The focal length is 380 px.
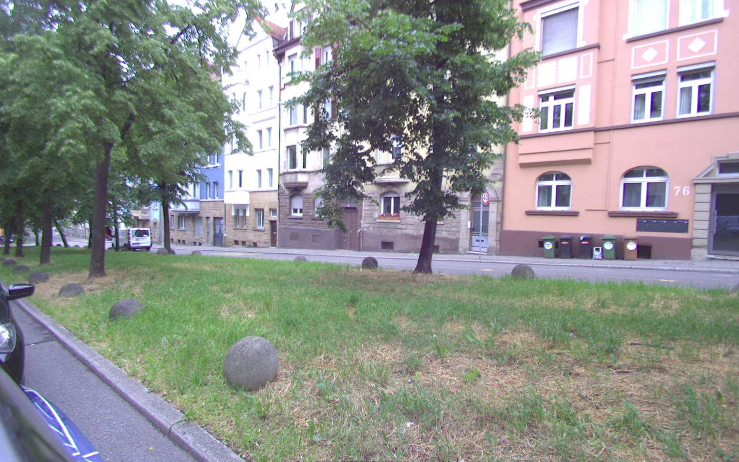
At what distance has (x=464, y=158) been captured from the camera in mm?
7798

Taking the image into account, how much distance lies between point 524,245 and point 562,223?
1803 mm

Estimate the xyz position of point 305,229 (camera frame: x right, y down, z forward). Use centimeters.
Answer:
(-419, -4, 2775)

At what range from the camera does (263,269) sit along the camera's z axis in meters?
10.8

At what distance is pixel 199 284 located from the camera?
844 cm

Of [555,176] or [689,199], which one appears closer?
[689,199]

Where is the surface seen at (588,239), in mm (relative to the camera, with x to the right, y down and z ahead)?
(8809, 375, 15034)

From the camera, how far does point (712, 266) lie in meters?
11.7

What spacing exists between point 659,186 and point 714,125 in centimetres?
480

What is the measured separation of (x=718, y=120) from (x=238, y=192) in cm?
2987

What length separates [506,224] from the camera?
17930 mm

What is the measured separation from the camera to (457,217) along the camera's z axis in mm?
7783

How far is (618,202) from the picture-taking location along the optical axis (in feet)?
49.1

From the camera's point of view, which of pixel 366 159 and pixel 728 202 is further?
pixel 728 202

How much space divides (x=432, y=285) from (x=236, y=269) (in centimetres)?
695

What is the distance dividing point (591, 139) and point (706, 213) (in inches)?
178

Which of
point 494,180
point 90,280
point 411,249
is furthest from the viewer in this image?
point 411,249

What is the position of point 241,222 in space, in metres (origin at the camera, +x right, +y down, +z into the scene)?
(-10.82, -0.60, 34.02)

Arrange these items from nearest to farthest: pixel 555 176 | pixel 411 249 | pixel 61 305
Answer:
pixel 61 305
pixel 555 176
pixel 411 249

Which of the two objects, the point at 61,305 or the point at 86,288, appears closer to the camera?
the point at 61,305

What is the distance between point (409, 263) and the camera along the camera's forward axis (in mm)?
16675

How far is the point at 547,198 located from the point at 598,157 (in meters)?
2.60

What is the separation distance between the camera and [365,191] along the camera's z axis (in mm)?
9725
